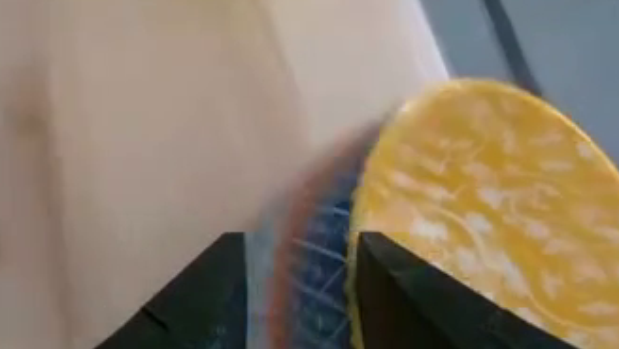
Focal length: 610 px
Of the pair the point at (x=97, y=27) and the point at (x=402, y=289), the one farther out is the point at (x=97, y=27).
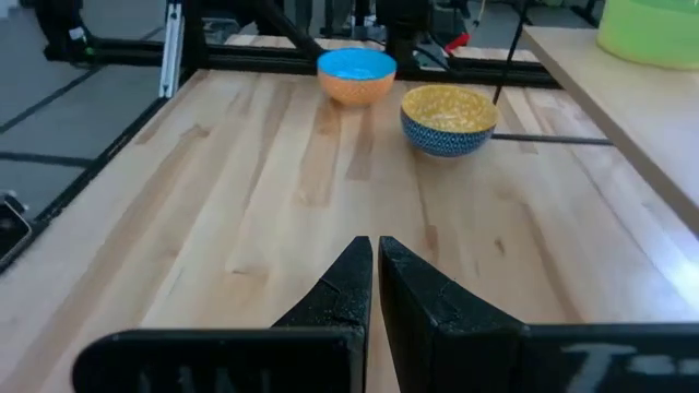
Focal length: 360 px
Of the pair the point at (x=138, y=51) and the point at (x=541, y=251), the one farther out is the point at (x=138, y=51).
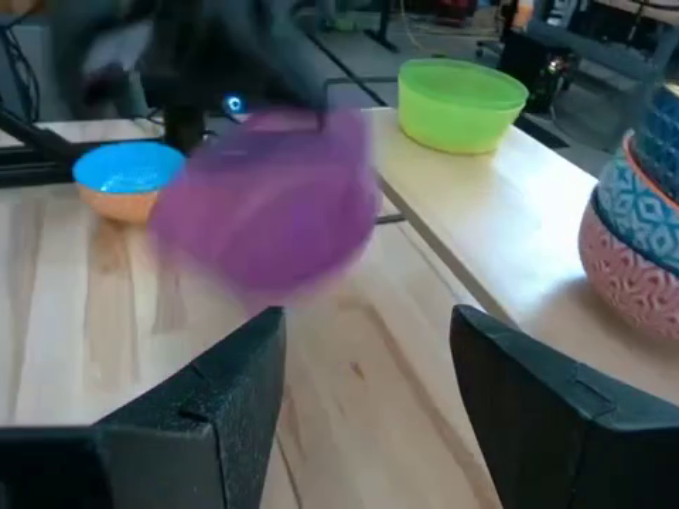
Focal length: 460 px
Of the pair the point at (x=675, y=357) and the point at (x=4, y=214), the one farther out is the point at (x=4, y=214).
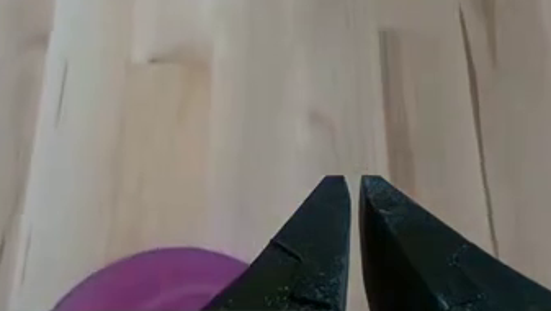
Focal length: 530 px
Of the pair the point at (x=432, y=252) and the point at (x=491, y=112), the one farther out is the point at (x=491, y=112).
